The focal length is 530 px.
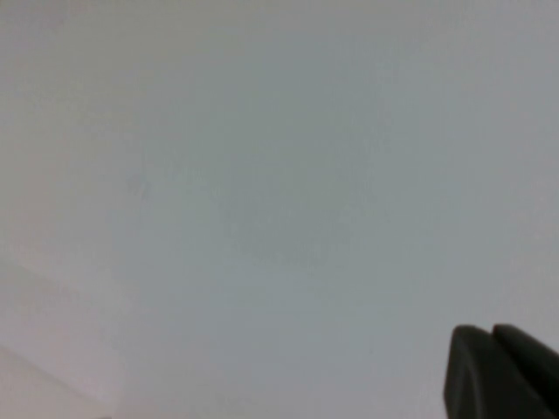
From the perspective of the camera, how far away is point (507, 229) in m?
0.64

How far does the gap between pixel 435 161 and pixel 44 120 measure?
0.58 m

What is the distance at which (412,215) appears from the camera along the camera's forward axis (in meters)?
0.69

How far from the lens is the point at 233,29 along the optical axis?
67.3 cm

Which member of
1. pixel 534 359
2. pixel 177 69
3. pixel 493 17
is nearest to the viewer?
pixel 534 359

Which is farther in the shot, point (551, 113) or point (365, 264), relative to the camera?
point (365, 264)

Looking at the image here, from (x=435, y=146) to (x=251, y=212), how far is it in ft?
0.93

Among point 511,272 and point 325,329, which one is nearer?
point 511,272

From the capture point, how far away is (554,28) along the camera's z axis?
0.54 m

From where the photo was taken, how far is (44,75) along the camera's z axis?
0.79 metres

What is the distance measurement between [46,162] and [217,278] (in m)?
0.33

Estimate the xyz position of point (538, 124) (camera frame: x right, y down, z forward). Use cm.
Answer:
(28.4, -10.5, 58.2)

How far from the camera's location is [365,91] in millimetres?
641

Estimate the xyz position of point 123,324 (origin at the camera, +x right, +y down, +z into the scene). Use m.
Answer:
(-0.282, 0.189, 0.976)

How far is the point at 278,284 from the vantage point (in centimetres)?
80.2

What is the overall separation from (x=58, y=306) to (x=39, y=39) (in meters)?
0.51

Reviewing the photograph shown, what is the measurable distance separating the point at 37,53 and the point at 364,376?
0.66 meters

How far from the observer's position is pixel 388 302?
2.352 feet

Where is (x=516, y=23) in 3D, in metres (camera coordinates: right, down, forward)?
(0.250, -0.208, 0.560)

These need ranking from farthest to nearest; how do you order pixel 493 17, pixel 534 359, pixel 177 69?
1. pixel 177 69
2. pixel 493 17
3. pixel 534 359

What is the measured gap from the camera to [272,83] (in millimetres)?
686

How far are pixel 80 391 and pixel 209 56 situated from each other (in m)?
0.72

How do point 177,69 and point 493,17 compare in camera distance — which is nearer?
point 493,17
